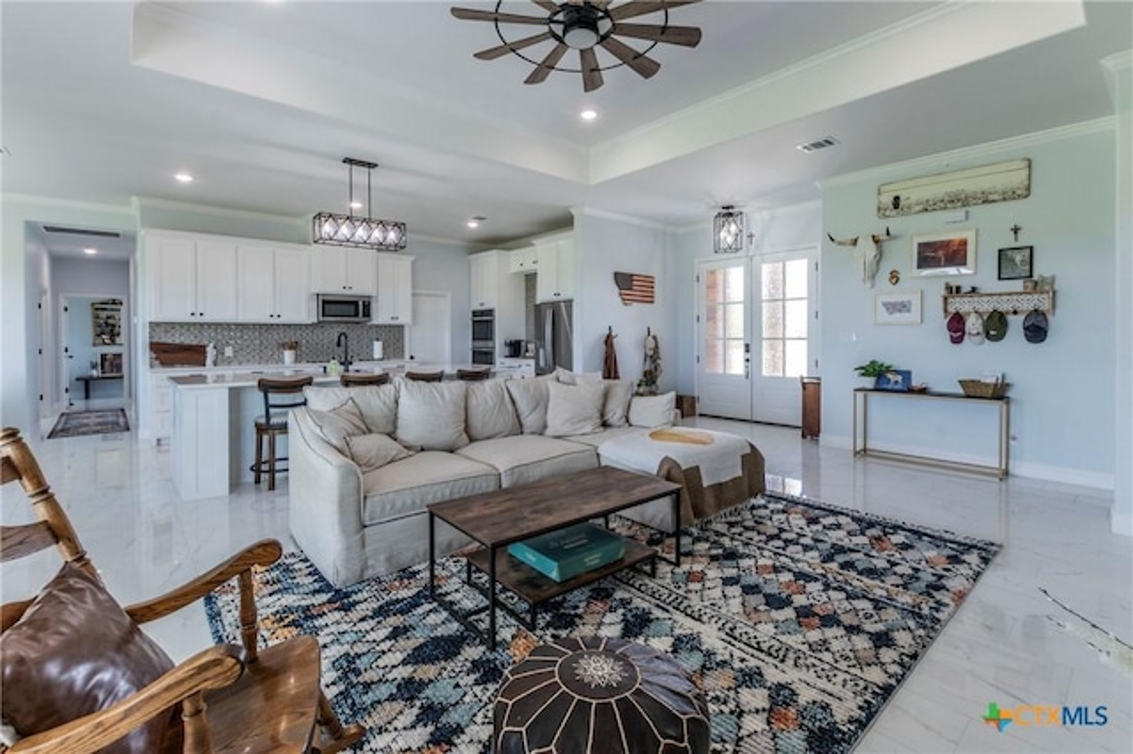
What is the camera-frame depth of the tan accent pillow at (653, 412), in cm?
447.3
